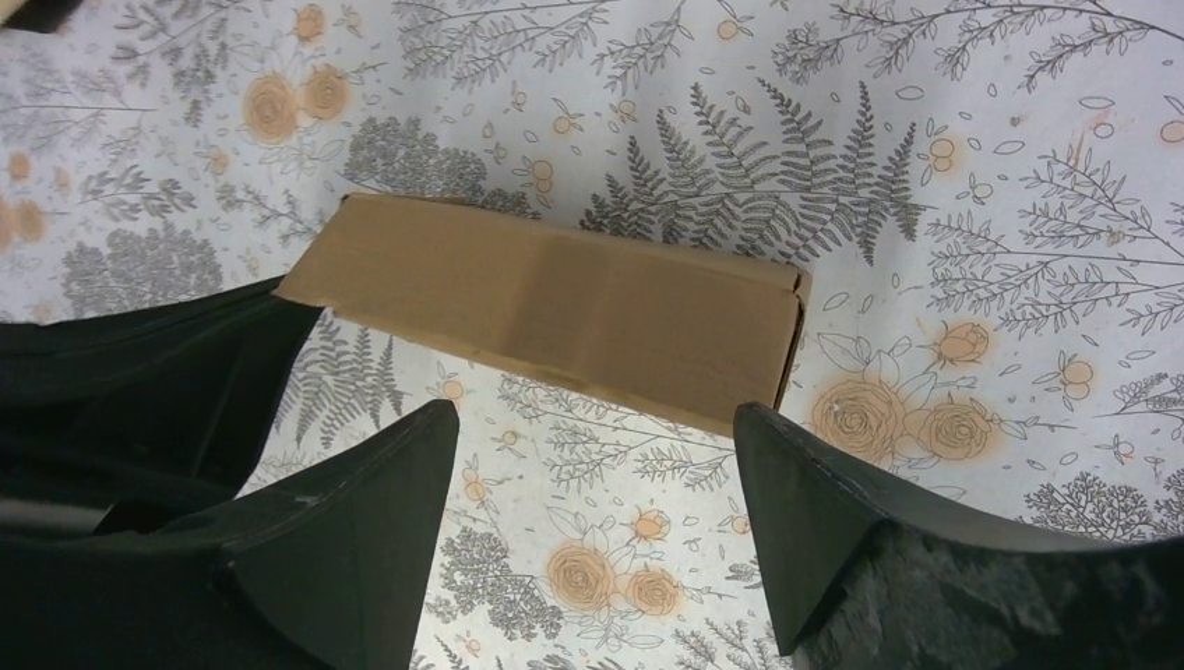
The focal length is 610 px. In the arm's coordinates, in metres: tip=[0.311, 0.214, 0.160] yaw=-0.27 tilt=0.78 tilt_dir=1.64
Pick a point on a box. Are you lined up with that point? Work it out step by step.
Box: pixel (638, 321)
Spot straight below the gripper: (630, 388)
Error right in the picture ≈ -0.001 m
Error up in the picture ≈ 0.018 m
Picture right, in the arm's axes = (cos(yaw), sin(yaw)) = (cos(-0.27), sin(-0.27)) = (0.964, -0.267)
Picture up, in the arm's axes = (-sin(yaw), cos(yaw)) = (0.267, 0.964)
Move = error right × picture right + error up × picture up = -0.001 × (0.964, -0.267) + 0.018 × (0.267, 0.964) = (0.004, 0.018) m
Goal = tip + move = (0.311, 0.214) + (0.004, 0.018) = (0.315, 0.232) m
Distance to move = √(0.004² + 0.018²) = 0.018 m
Lined up (within 0.02 m)? 0.018 < 0.02, so yes
